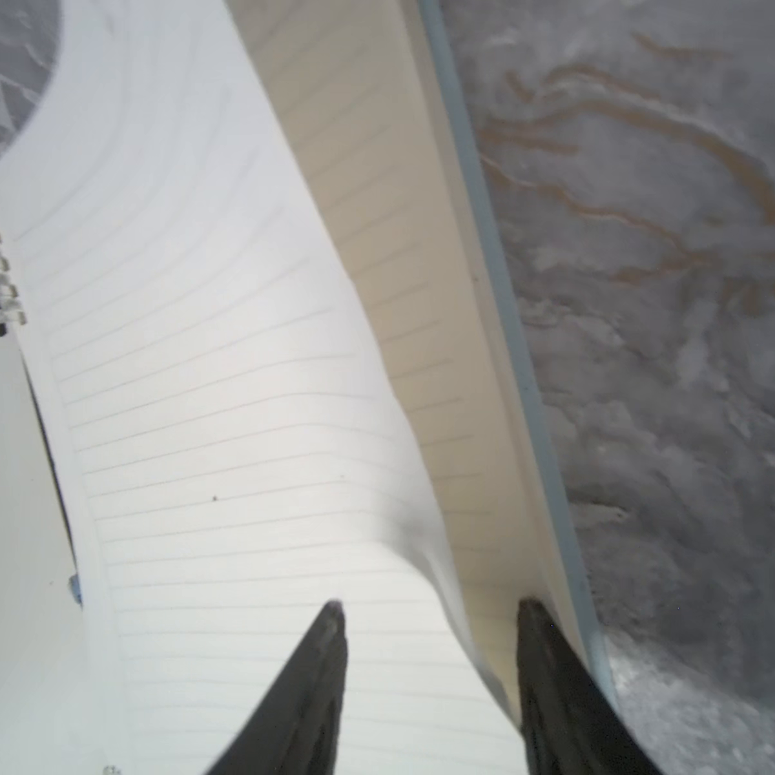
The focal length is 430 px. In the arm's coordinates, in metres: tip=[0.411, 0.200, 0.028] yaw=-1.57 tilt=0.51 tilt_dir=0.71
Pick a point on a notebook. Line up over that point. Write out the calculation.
Notebook: pixel (228, 265)
Where the gripper would land: (460, 589)
Gap right in the picture ≈ -0.060 m
Gap up in the picture ≈ 0.077 m
Picture right, in the arm's axes = (cos(yaw), sin(yaw)) = (cos(-1.57), sin(-1.57)) = (0.001, -1.000)
Picture up, in the arm's axes = (-sin(yaw), cos(yaw)) = (1.000, 0.001)
Move = gap right × picture right + gap up × picture up = -0.060 × (0.001, -1.000) + 0.077 × (1.000, 0.001) = (0.077, 0.060) m
Target = tip + move = (0.411, 0.200) + (0.077, 0.060) = (0.488, 0.260) m
Distance to move = √(0.077² + 0.060²) = 0.098 m
Lined up already (within 0.02 m)? 0.098 ≥ 0.02, so no
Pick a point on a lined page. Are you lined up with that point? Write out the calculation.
Lined page: pixel (245, 482)
Where the gripper would land: (460, 589)
Gap right in the picture ≈ -0.064 m
Gap up in the picture ≈ 0.020 m
Picture right, in the arm's axes = (cos(yaw), sin(yaw)) = (cos(-1.57), sin(-1.57)) = (0.001, -1.000)
Picture up, in the arm's axes = (-sin(yaw), cos(yaw)) = (1.000, 0.001)
Move = gap right × picture right + gap up × picture up = -0.064 × (0.001, -1.000) + 0.020 × (1.000, 0.001) = (0.020, 0.064) m
Target = tip + move = (0.411, 0.200) + (0.020, 0.064) = (0.431, 0.264) m
Distance to move = √(0.020² + 0.064²) = 0.067 m
Lined up (within 0.02 m)? 0.067 ≥ 0.02, so no
